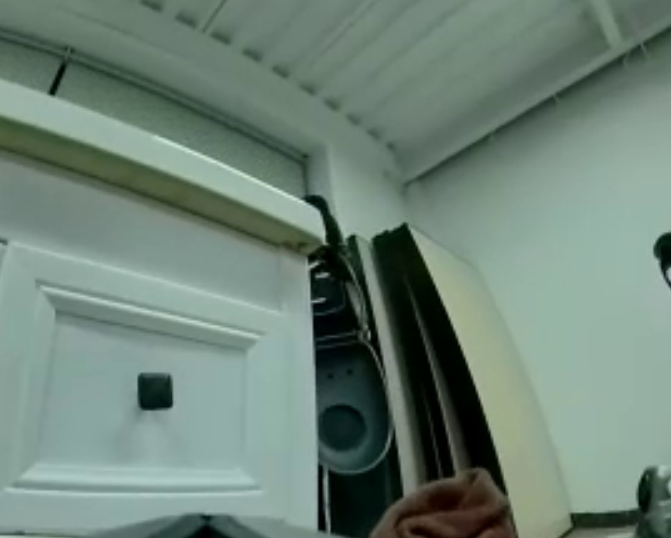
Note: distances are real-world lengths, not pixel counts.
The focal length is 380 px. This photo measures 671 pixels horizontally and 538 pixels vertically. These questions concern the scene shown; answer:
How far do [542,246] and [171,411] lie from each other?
108.28 inches

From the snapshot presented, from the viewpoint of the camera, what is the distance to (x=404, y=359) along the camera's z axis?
2.00 metres

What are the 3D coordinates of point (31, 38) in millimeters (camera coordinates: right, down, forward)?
(-1561, -1415, 1534)

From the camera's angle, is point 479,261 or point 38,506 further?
point 479,261

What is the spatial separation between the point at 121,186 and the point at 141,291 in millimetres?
118

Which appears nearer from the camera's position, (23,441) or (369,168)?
(23,441)

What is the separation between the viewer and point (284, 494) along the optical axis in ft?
1.11

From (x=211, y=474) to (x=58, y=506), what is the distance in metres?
0.14

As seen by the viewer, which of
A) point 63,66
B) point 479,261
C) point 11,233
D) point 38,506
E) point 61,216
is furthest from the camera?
point 479,261

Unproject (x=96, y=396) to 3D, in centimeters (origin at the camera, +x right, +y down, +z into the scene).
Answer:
(-18.2, 9.9, 24.0)

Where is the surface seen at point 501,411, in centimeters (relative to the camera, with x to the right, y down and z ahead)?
(83.9, 65.6, 181.7)

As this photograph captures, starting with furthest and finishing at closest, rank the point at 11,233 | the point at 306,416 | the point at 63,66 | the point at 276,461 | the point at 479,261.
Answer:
1. the point at 479,261
2. the point at 63,66
3. the point at 306,416
4. the point at 276,461
5. the point at 11,233

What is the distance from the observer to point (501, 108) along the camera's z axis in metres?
2.80

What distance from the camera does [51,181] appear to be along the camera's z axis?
277mm

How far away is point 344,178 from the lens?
8.761 ft

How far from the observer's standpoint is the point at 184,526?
0.271 feet

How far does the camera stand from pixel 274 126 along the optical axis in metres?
2.53

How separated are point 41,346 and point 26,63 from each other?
2.22 metres

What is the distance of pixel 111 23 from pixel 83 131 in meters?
2.14

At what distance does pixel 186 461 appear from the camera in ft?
0.91

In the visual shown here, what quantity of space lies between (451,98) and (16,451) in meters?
3.17

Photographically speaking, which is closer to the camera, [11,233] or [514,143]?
[11,233]

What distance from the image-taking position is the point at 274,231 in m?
0.45
